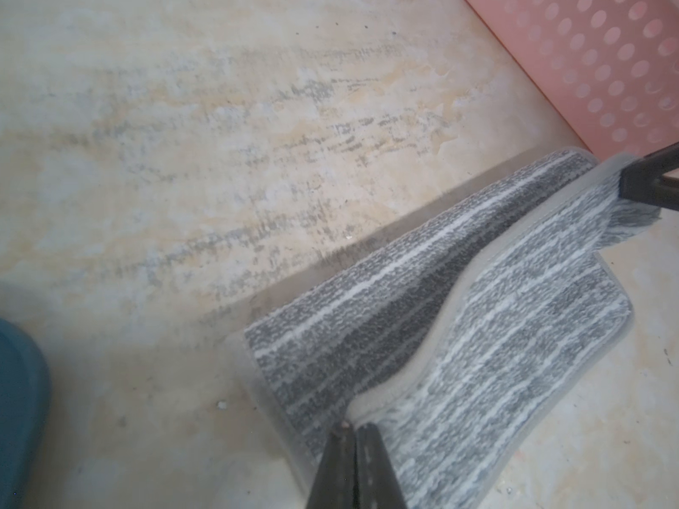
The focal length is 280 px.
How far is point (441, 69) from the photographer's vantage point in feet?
0.734

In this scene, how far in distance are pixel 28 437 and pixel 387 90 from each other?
0.241 m

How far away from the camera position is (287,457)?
0.119 meters

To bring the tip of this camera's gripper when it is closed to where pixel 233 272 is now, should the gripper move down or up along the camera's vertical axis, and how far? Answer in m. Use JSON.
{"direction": "up", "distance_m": 0.045}

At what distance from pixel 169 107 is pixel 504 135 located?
227mm

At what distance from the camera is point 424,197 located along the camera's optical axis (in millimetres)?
181

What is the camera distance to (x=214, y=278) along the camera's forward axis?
13.4 centimetres

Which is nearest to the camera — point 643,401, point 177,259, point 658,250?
point 177,259

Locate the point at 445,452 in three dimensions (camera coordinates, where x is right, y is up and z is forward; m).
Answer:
(0.048, -0.084, 0.125)

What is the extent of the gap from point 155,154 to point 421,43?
0.207m

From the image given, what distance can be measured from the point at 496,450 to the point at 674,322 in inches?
7.62

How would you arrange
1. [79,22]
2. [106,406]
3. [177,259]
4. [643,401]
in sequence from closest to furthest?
[106,406]
[177,259]
[79,22]
[643,401]

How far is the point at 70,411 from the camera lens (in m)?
0.106

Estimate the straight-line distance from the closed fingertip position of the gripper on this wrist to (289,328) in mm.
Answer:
46

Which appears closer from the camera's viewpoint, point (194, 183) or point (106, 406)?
point (106, 406)

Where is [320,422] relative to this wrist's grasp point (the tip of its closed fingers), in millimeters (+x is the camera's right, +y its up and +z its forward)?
(-9, -14, 27)

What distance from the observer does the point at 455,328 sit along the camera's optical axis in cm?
12.6

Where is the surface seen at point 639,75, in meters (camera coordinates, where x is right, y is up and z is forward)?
(0.201, 0.112, 0.192)

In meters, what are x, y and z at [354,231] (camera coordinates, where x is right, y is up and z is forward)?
(0.009, 0.012, 0.161)

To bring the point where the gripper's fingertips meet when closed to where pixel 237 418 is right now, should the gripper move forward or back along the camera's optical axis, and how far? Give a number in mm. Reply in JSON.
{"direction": "forward", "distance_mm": 25}

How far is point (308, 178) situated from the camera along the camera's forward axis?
0.163 meters

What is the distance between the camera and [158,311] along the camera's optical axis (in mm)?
124

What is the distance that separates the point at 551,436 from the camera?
0.154 meters

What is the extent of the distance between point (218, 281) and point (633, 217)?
0.231 metres

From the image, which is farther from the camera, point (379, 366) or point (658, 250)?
point (658, 250)

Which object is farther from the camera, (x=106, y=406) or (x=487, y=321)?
(x=487, y=321)

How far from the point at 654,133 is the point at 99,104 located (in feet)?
1.133
